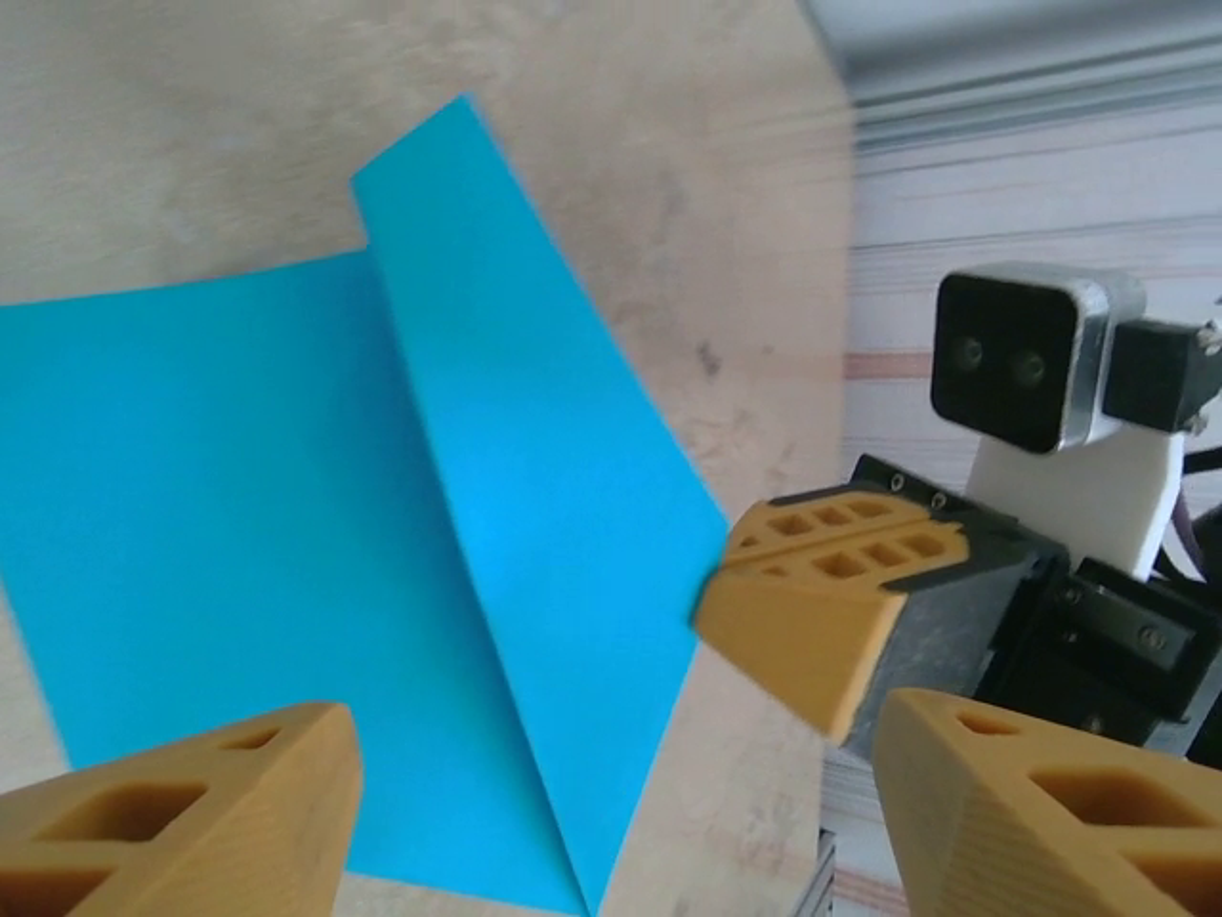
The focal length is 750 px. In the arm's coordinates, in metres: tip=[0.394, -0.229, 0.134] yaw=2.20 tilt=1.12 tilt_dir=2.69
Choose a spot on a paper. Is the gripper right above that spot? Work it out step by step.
Paper: pixel (235, 520)
Where the gripper would land: (121, 616)
Gap right in the image ≈ 0.018 m
Gap up in the image ≈ 0.018 m
Image right, in the arm's axes = (cos(yaw), sin(yaw)) = (cos(2.20), sin(2.20)) = (-0.589, 0.808)
Image up, in the arm's axes = (-sin(yaw), cos(yaw)) = (-0.808, -0.589)
Move = gap right · image right + gap up · image up = 0.018 · (-0.589, 0.808) + 0.018 · (-0.808, -0.589) = (-0.025, 0.004) m
New position = tip + move = (0.394, -0.229) + (-0.025, 0.004) = (0.369, -0.225) m
Distance to move = √((-0.025)² + 0.004²) = 0.025 m
Lined up (within 0.02 m)? 0.025 ≥ 0.02, so no
